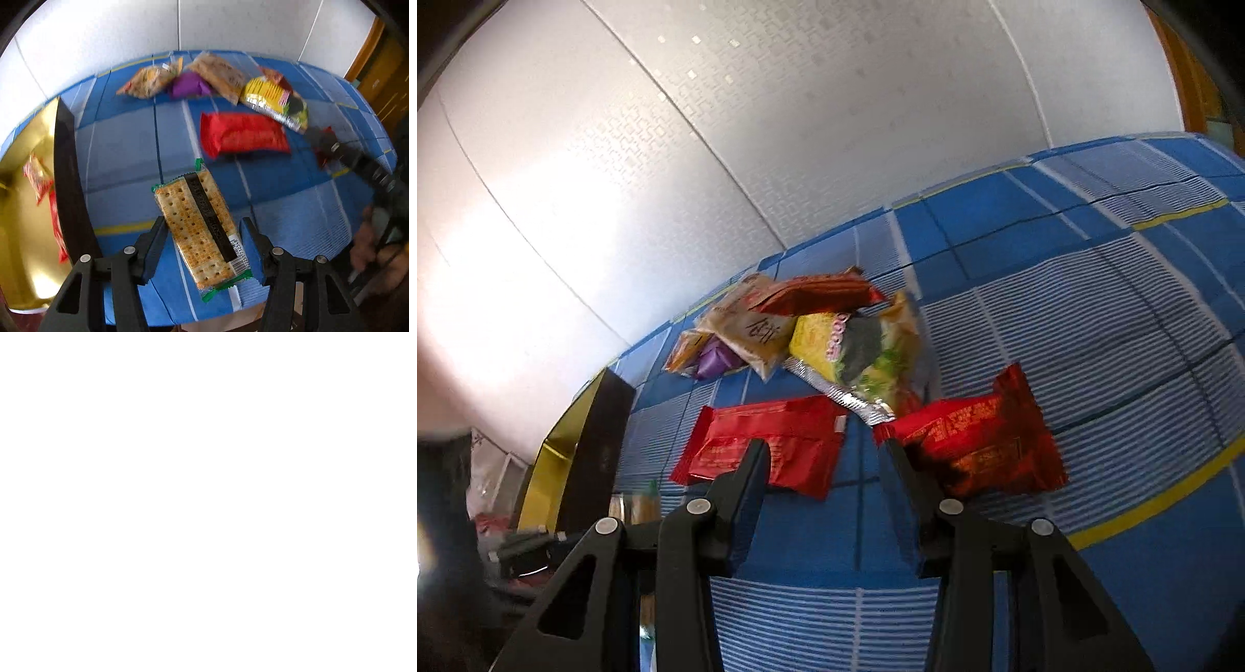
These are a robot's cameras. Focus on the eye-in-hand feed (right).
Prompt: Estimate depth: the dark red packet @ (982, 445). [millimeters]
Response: Approximately 95 millimeters.

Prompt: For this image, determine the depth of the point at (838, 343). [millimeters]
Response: The point at (838, 343) sits about 166 millimeters away.

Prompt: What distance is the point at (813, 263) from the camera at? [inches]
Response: 12.1 inches, roughly.

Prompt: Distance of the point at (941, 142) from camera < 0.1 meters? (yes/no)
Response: no

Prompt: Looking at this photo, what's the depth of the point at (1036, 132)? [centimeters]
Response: That's 25.1 centimeters.

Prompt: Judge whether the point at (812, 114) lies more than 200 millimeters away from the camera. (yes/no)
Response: yes

